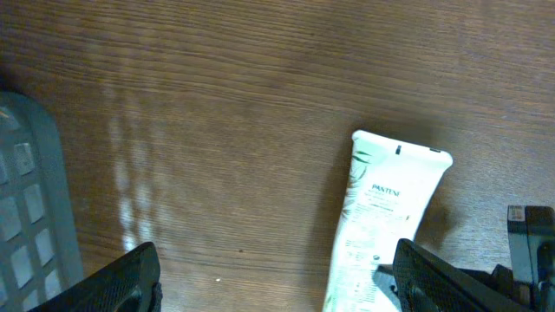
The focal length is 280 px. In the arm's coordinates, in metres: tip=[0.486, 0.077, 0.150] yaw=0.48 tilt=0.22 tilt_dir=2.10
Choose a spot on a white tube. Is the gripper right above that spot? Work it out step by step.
White tube: pixel (397, 168)
Going straight down, the gripper lands at: (278, 153)
Error right in the picture ≈ 0.092 m
Error up in the picture ≈ -0.003 m
Picture right, in the arm's axes = (cos(yaw), sin(yaw)) = (cos(0.48), sin(0.48)) = (0.887, 0.462)
Picture up, in the arm's axes = (-sin(yaw), cos(yaw)) = (-0.462, 0.887)
Move = error right × picture right + error up × picture up = 0.092 × (0.887, 0.462) + (-0.003) × (-0.462, 0.887) = (0.083, 0.040) m
Goal = tip + move = (0.486, 0.077) + (0.083, 0.040) = (0.569, 0.117) m
Length of the move = √(0.083² + 0.040²) = 0.092 m
Lined up (within 0.02 m)? 0.092 ≥ 0.02, so no
